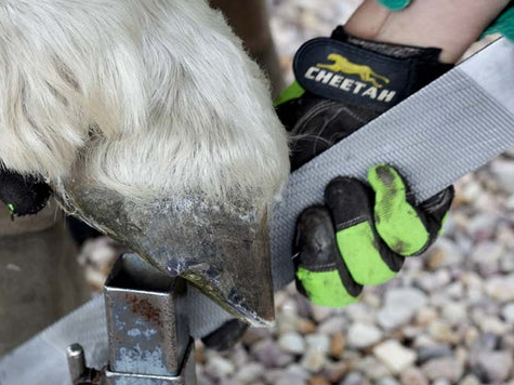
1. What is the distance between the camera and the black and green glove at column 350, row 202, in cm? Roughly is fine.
69 cm
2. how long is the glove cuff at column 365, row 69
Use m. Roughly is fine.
0.09 m
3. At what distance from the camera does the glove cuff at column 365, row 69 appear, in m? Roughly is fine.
0.71 m
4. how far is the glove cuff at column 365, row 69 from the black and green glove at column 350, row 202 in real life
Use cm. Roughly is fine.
8 cm
